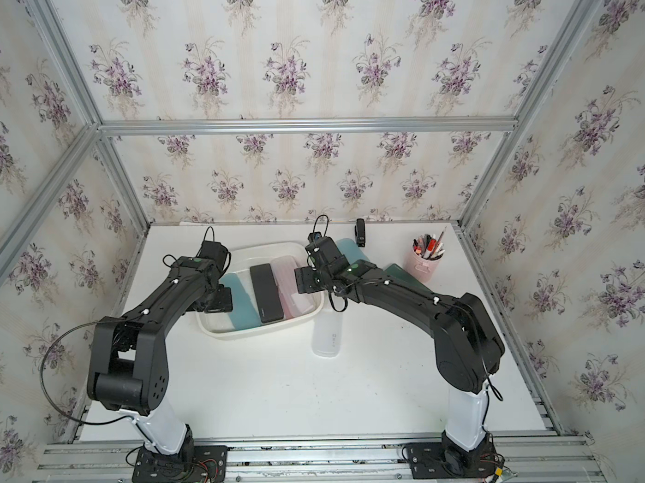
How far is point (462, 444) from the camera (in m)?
0.630
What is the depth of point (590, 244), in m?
0.779
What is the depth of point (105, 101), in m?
0.918
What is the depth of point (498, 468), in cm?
71.0
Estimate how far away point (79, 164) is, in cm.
84.3
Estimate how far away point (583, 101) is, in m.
0.784
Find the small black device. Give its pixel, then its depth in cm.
(360, 230), 118.4 cm
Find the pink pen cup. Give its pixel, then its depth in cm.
(427, 250), 101.1 cm
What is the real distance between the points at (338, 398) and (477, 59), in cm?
93.5
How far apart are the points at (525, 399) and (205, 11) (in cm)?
122.5
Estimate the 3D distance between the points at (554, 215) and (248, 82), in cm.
87.1
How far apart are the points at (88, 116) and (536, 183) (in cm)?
124.6
